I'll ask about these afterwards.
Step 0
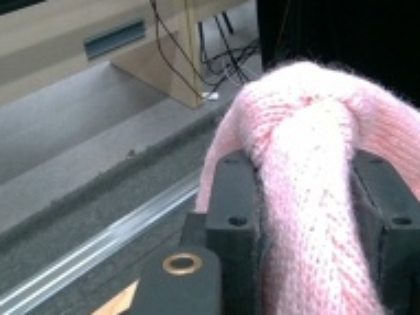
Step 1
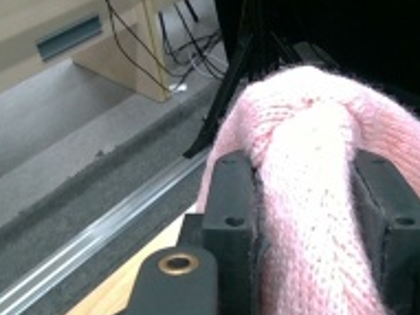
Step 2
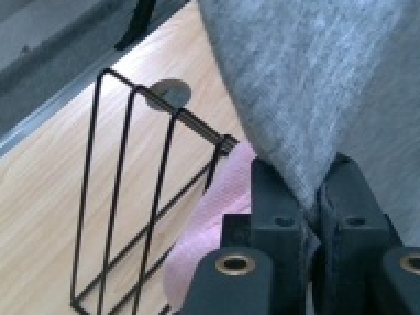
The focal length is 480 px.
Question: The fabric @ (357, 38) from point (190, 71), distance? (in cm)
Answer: 45.2 centimetres

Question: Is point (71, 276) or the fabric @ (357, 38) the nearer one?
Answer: The fabric @ (357, 38)

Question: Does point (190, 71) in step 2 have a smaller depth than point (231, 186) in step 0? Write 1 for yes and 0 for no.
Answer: 0

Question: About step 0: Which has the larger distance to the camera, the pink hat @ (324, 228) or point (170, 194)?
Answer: Point (170, 194)

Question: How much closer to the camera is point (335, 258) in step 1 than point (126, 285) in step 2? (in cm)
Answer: 30.8 centimetres

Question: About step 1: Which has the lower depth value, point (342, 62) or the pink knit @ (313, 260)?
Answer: The pink knit @ (313, 260)

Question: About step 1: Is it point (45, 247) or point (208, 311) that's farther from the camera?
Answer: Point (45, 247)

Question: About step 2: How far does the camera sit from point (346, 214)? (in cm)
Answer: 8.1 centimetres

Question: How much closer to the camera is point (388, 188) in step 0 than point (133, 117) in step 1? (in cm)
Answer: 163.0 centimetres

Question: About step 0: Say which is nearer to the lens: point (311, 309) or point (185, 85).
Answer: Point (311, 309)

